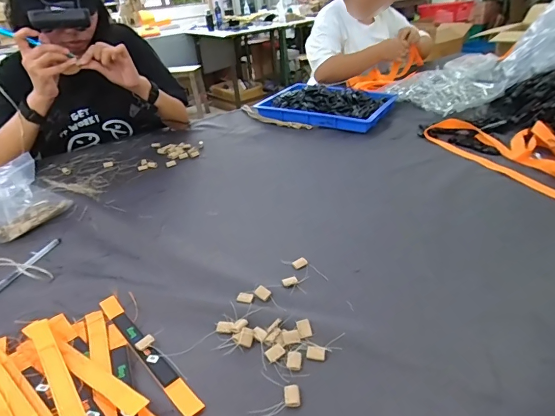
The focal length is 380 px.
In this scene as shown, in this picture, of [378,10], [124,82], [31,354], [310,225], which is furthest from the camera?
[378,10]

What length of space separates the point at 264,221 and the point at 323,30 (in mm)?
971

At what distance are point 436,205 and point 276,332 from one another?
0.36 metres

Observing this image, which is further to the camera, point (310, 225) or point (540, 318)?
point (310, 225)

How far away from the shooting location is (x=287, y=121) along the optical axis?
3.319ft

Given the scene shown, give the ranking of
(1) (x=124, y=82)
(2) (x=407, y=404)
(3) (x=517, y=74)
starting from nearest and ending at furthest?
(2) (x=407, y=404) → (1) (x=124, y=82) → (3) (x=517, y=74)

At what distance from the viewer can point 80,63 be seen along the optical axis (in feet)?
2.45

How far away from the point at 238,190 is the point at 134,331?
345mm

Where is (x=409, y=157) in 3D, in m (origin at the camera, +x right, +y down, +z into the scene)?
(0.277, -0.105, 0.787)

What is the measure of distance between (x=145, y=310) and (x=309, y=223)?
0.29m

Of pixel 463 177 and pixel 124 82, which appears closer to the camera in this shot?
pixel 463 177

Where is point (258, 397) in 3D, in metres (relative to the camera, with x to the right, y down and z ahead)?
(-0.019, 0.189, 0.375)

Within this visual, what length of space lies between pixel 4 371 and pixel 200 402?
211mm

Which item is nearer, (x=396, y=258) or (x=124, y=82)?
(x=396, y=258)

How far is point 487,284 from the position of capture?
19.51 inches

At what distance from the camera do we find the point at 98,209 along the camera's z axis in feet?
2.33

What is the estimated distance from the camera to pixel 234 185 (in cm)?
75.1

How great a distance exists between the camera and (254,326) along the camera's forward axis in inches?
17.69

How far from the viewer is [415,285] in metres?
0.50

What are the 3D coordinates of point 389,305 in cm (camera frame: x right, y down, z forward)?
(13.9, 12.1, 46.7)

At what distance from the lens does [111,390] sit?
14.86 inches

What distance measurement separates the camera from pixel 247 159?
32.71 inches

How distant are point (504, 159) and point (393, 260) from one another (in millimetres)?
432
